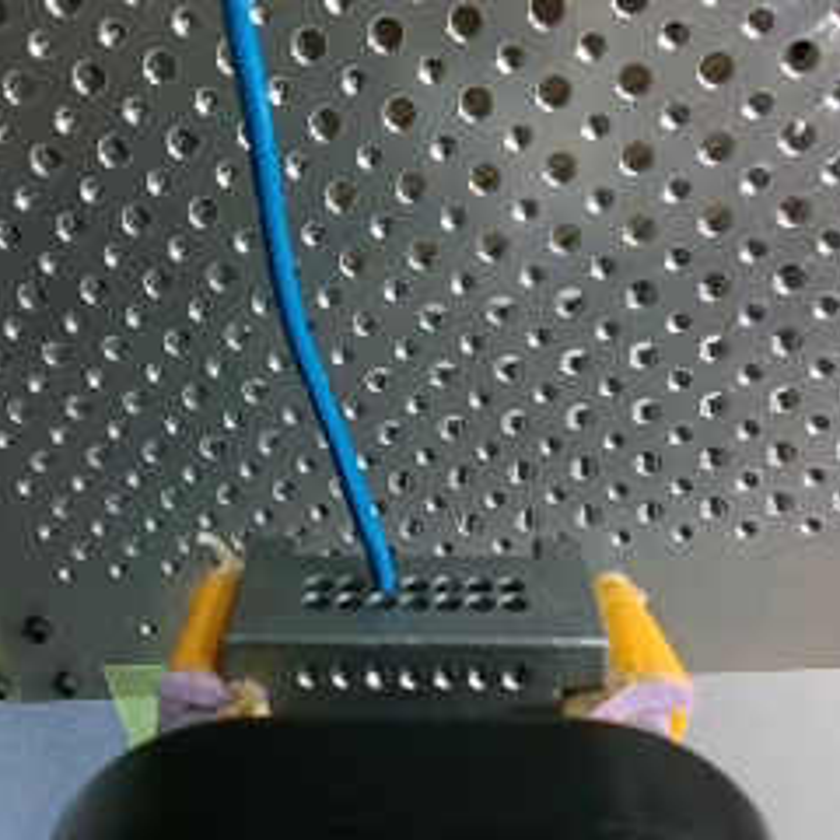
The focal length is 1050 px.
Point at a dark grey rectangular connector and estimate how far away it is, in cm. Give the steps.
Location: (477, 642)
Opposite edges: (232, 628), (600, 628)
Span in the image = 600 - 232 = 368 px
True span: about 4.2 cm
Depth = focal length * true span / span in the image = 1050 * 4.2 / 368 = 12.0 cm
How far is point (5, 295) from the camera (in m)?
0.32
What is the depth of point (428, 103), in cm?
27.5
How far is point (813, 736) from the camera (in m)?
0.42
